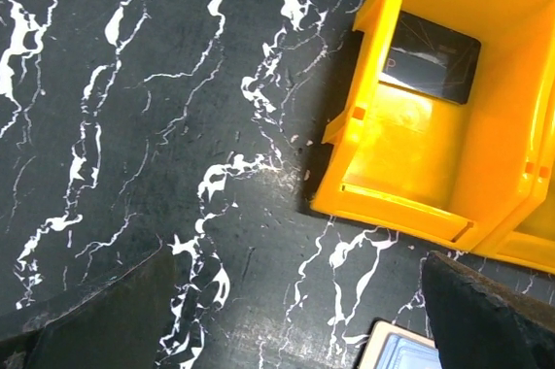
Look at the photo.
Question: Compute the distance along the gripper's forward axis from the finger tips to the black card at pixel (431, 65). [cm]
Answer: 21.1

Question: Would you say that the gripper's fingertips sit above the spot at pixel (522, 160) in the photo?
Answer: no

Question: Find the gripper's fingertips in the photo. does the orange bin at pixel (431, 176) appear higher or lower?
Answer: higher

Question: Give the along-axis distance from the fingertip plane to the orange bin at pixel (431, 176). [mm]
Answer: 146

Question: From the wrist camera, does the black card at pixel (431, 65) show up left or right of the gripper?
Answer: right

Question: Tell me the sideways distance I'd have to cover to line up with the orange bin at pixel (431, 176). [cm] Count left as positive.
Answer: -10.2

